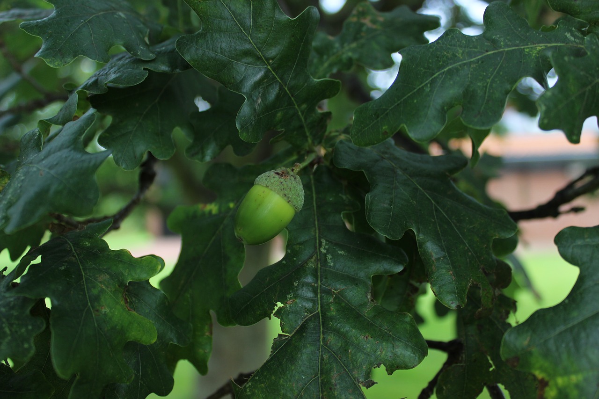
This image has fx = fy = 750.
### How wide is the dark green leaf at (x=327, y=306), for grasping purposes? Reply in plain English.
I'd say 69 millimetres.

### Teleop here, how wide is the acorn at (x=269, y=206) so I can set the jaws? Reply in plain English.
About 16 millimetres, judging by the image.

### Can u tell how long the acorn cap is
Reply in plain English.
around 15 millimetres

